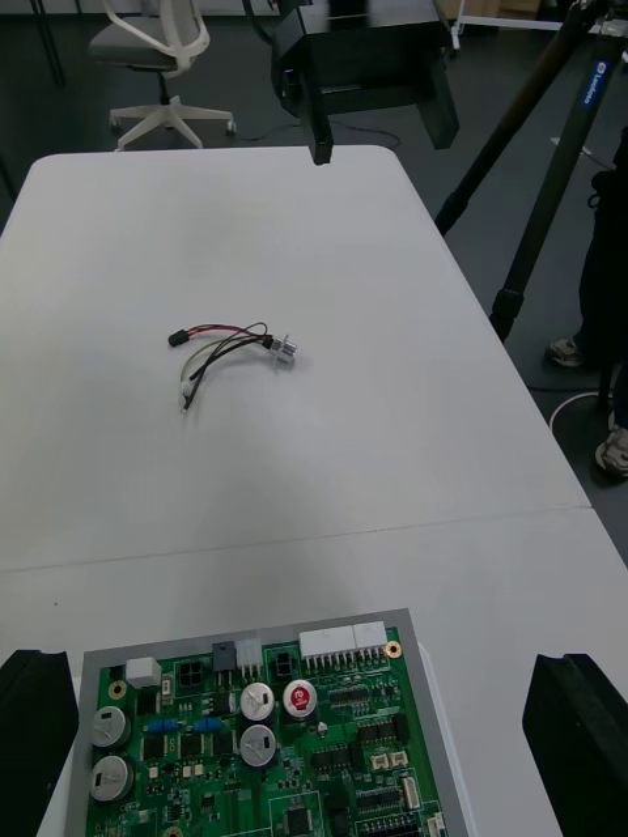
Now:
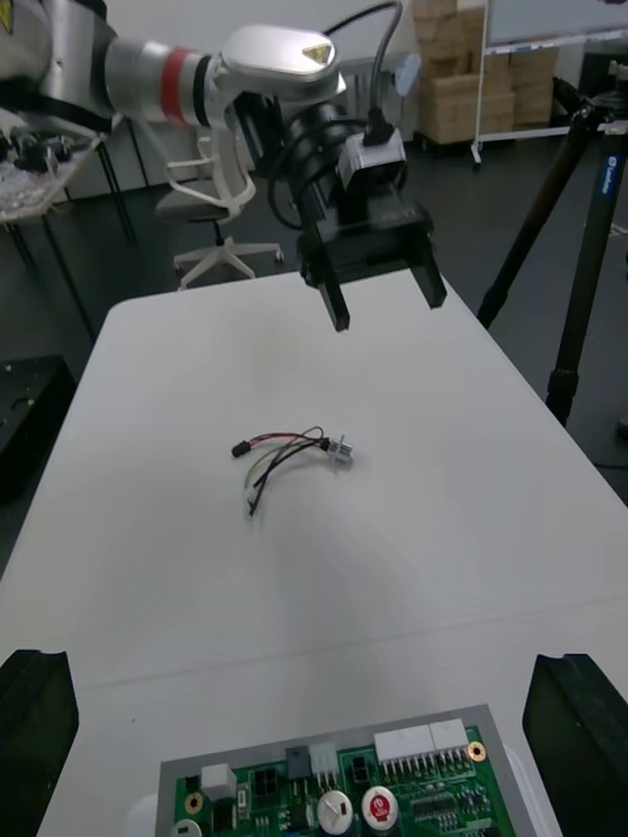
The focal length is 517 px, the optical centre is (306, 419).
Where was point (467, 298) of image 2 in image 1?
[424, 203]
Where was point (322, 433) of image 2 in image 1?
[266, 330]
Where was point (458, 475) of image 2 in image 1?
[399, 386]
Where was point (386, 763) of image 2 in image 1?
[309, 658]
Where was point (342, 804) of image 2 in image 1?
[264, 695]
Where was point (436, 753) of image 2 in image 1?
[356, 651]
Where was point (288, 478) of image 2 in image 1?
[227, 373]
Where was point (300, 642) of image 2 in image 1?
[228, 538]
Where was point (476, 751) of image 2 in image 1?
[393, 649]
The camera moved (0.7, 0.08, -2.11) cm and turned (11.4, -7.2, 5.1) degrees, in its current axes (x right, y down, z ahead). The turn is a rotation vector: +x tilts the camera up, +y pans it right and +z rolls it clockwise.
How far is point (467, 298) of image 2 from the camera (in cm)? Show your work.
Match in image 1: (424, 203)
Lens distortion: small
With the camera's turn undone = (424, 203) rotated by (-11.4, 7.2, -5.1) degrees = (470, 299)
Parallax in x = 470 - 467 = 3 px, too small to triangulate
Estimated depth ≈ 256.1 cm
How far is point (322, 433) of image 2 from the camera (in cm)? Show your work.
Match in image 1: (266, 330)
Lens distortion: small
With the camera's turn undone = (266, 330) rotated by (-11.4, 7.2, -5.1) degrees = (328, 435)
Parallax in x = 328 - 322 = 6 px, too small to triangulate
Estimated depth ≈ 71.0 cm
